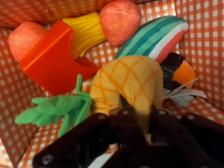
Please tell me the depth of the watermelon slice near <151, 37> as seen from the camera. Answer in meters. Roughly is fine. 0.19
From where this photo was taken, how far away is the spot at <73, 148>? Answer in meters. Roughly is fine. 0.09
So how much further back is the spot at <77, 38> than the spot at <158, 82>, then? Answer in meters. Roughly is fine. 0.05
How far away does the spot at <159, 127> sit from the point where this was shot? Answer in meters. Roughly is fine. 0.11
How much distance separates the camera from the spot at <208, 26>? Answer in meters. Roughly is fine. 0.19
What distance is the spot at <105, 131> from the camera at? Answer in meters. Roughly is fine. 0.12
